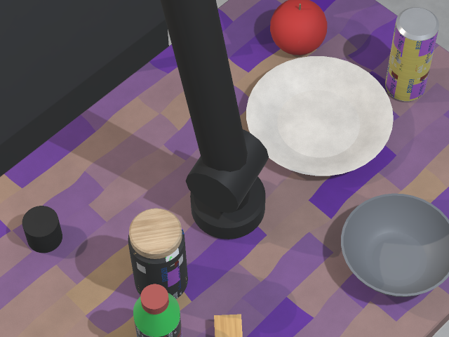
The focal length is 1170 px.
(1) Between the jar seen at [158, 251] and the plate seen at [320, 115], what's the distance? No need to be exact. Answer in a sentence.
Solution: The plate seen at [320, 115] lies at a distance from the jar seen at [158, 251] of about 0.4 m.
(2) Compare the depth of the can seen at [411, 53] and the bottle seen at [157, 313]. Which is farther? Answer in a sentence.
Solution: Ranking the can seen at [411, 53] and the bottle seen at [157, 313] by depth, the farther comes out as the can.
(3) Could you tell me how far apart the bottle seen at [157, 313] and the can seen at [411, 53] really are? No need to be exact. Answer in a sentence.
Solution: The bottle seen at [157, 313] and the can seen at [411, 53] are 0.5 m apart.
